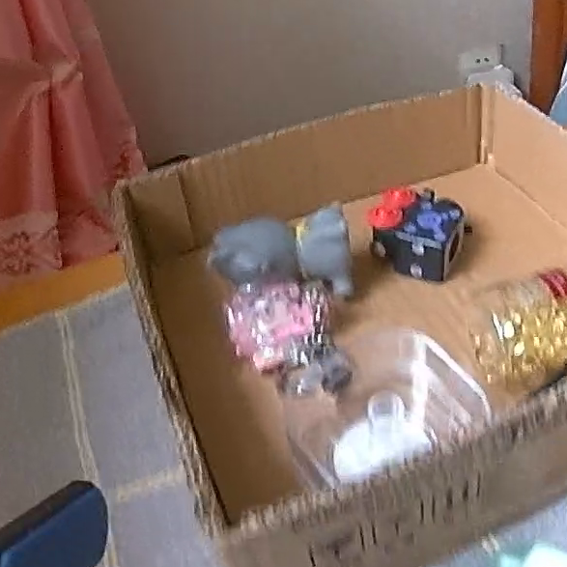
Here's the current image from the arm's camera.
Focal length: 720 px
Q: To bring the dark cube toy seen at column 415, row 230 to the cardboard box seen at column 544, row 203, is the motion to the right or to the left in the image?
(1) right
(2) left
A: (1) right
Q: For grasp planning: is the width of the dark cube toy seen at column 415, row 230 more than 100mm?
(1) Yes
(2) No
A: (2) No
